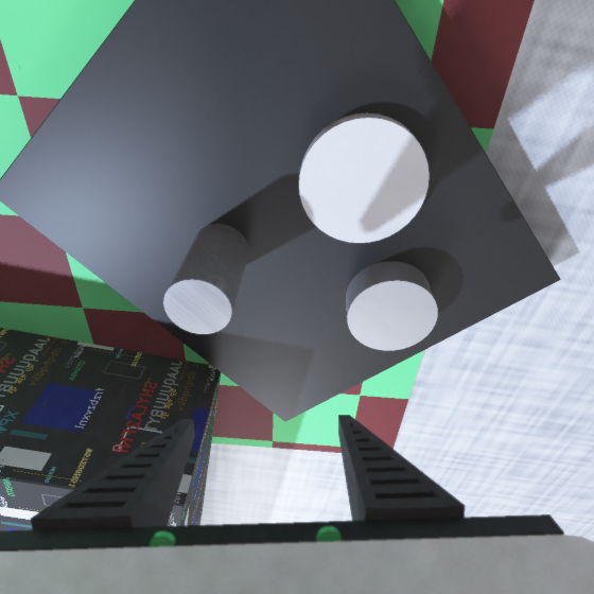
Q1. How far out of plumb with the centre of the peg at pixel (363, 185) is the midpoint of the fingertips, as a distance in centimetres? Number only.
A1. 7

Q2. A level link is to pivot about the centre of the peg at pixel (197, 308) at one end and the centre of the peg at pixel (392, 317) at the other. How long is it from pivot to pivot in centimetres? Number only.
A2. 9

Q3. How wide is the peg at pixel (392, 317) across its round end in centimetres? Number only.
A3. 4

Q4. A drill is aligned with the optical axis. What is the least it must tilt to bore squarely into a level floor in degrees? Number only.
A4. 36

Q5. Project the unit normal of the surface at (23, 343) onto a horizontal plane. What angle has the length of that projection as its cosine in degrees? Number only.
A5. 0

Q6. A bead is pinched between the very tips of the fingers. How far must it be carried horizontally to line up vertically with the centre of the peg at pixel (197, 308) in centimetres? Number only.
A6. 4

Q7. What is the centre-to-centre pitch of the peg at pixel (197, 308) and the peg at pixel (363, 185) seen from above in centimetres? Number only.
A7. 7

